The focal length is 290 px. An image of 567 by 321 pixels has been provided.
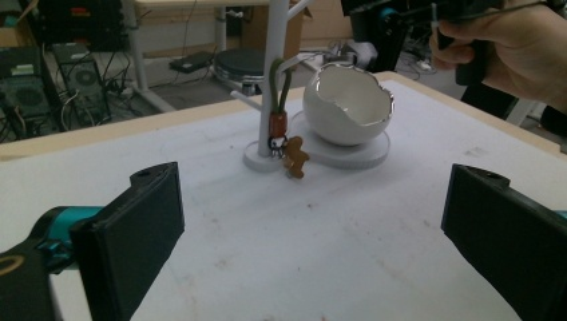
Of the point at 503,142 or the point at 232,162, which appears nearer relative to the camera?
the point at 232,162

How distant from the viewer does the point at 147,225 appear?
69mm

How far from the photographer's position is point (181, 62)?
229.8cm

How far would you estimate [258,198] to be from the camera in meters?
0.359

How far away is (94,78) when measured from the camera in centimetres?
146.0

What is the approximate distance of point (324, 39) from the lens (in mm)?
3219

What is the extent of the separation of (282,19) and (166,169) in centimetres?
27.0

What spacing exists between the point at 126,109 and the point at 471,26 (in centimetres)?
182.0

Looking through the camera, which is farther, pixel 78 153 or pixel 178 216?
pixel 78 153

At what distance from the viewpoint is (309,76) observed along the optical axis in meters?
2.521

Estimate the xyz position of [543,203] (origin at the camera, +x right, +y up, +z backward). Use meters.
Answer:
(0.379, -0.064, -0.416)

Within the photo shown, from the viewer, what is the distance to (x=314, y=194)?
377 millimetres

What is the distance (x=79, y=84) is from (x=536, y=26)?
173.3 cm

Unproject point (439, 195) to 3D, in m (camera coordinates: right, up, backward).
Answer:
(0.220, -0.051, -0.404)

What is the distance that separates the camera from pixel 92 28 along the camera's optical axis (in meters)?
2.326

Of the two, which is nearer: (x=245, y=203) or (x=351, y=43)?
(x=245, y=203)

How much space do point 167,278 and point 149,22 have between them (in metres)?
1.965
